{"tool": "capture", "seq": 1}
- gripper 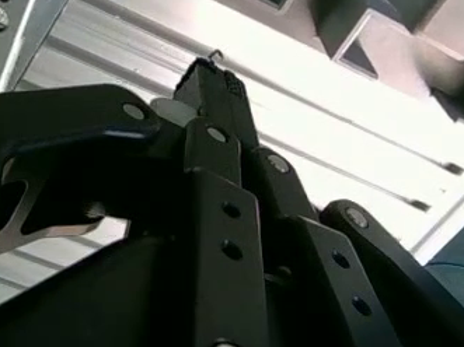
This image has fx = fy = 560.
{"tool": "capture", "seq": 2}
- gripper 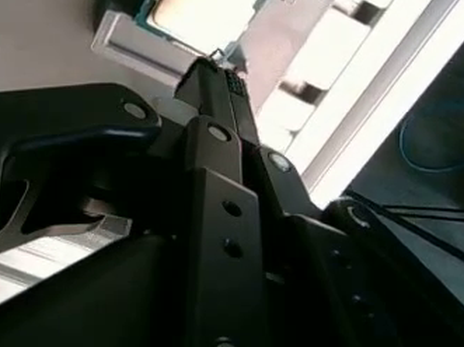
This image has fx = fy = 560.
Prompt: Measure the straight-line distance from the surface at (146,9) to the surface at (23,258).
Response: 6.2 inches

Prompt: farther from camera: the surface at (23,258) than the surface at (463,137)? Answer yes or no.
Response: No

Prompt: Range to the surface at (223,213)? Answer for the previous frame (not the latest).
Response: 3.7 inches

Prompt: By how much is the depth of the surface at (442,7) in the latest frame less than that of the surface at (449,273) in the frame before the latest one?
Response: 60.2 inches

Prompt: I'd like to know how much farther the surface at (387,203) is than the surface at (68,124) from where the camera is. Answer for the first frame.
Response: 14.1 inches

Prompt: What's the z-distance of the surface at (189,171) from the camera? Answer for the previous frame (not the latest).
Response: 4.0 inches

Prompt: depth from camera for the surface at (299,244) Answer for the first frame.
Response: 3.9 inches

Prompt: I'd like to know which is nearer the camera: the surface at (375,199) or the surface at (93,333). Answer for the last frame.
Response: The surface at (93,333)

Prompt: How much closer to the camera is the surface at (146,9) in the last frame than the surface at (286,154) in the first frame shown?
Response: 9.2 inches

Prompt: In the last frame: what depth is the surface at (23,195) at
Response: 3.8 inches

